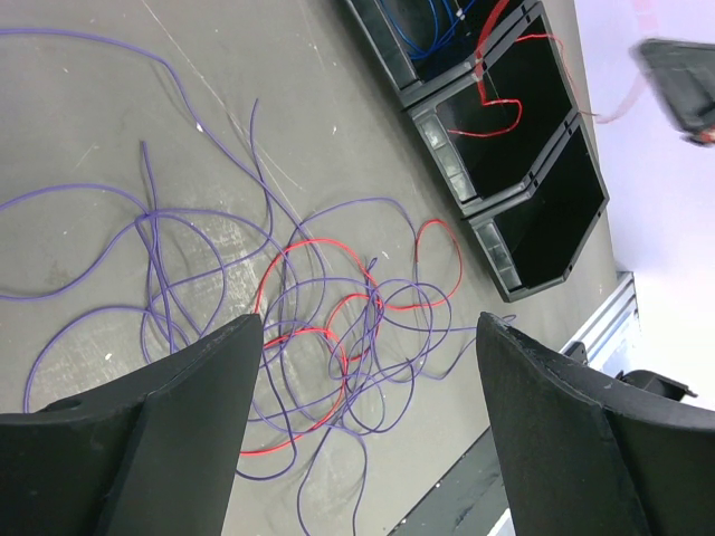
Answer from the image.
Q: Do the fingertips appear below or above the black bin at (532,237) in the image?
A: below
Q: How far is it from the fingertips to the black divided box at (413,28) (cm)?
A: 36.7
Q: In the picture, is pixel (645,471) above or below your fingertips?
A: below
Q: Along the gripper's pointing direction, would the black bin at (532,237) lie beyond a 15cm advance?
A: yes
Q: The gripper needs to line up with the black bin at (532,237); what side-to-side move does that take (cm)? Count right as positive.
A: 20.2
